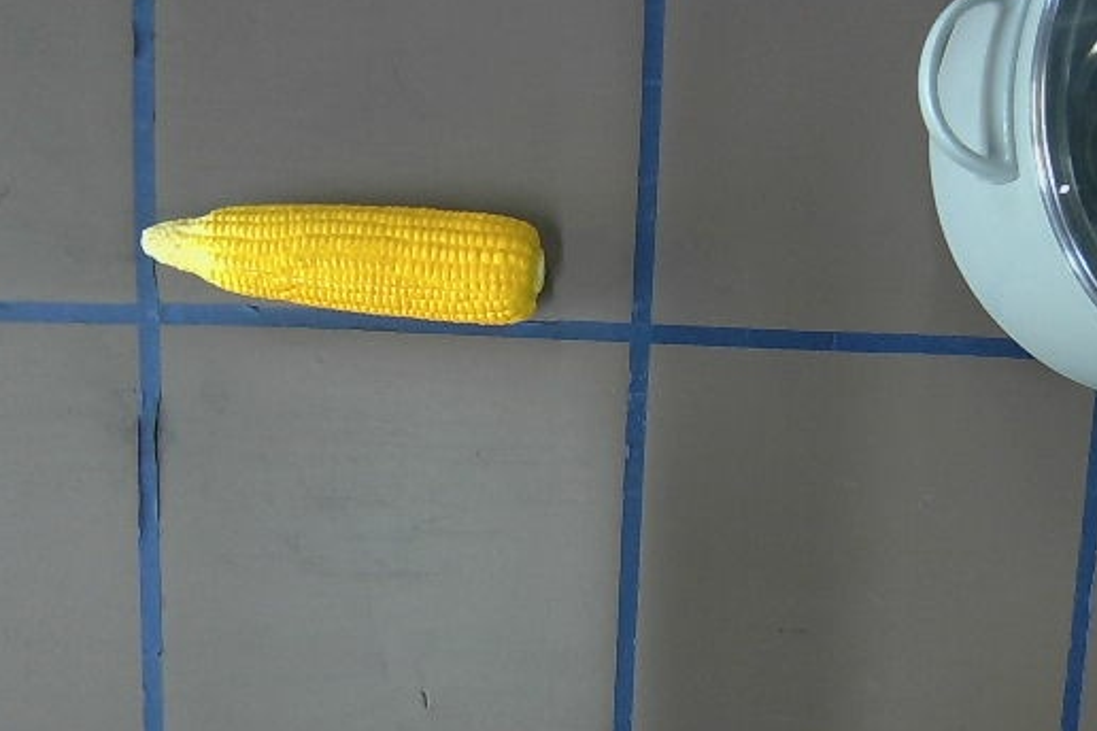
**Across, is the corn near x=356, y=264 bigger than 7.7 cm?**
nope

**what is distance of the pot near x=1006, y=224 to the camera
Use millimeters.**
392 mm

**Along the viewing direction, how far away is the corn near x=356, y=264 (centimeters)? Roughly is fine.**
44 cm

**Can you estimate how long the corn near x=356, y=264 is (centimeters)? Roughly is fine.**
19 cm

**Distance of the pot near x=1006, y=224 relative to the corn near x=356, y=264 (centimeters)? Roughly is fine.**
28 cm

